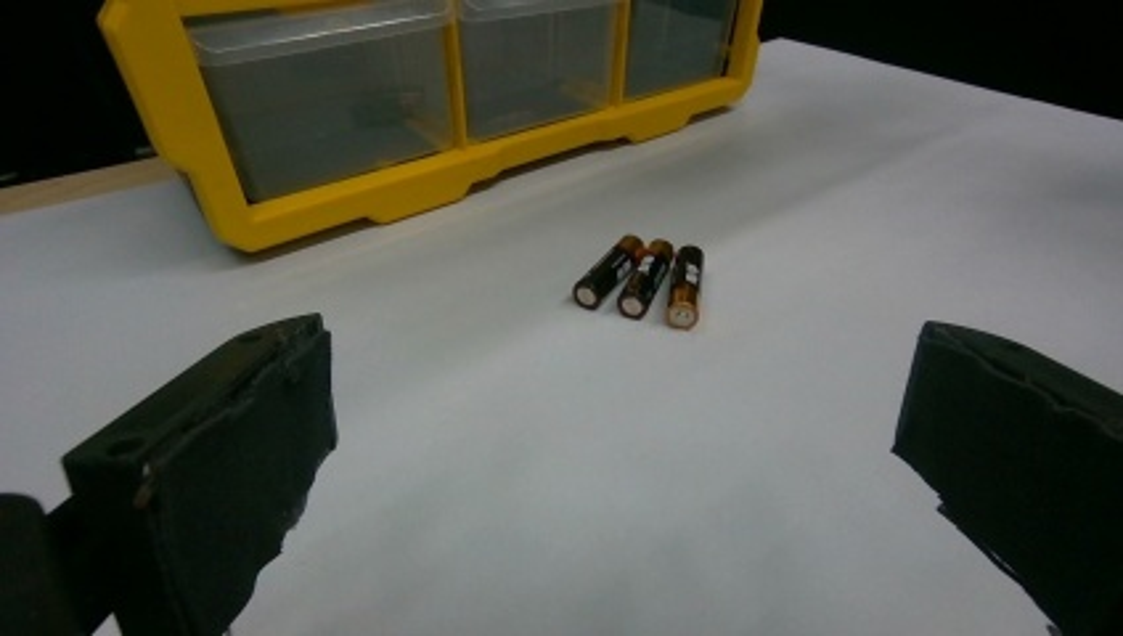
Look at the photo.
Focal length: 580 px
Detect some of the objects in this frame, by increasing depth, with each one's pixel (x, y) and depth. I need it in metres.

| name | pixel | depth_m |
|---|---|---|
| black and copper battery | [639, 292] | 0.251 |
| black and copper battery | [602, 279] | 0.258 |
| black and copper battery | [687, 271] | 0.258 |
| yellow storage organizer | [287, 120] | 0.267 |

